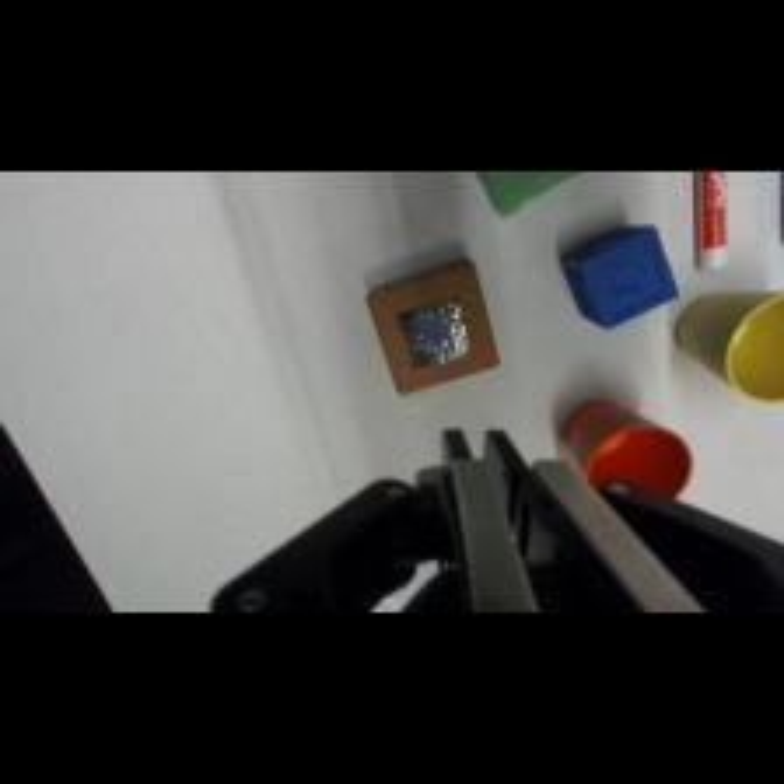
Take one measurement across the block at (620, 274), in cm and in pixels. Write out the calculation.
True size ≈ 6.4 cm
Edge pixels: (605, 238), (638, 316)
Size in the image = √((638 − 605)² + (316 − 238)²) = 85 px
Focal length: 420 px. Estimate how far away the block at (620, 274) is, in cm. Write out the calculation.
Depth = focal length × true size ÷ size in the image = 420 × 6.4 ÷ 85 = 31.6 cm
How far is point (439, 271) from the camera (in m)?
0.34
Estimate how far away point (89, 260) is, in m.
0.38
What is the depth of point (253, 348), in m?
0.40
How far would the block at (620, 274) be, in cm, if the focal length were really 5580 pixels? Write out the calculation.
Depth = focal length × true size ÷ size in the image = 5580 × 6.4 ÷ 85 = 420.1 cm
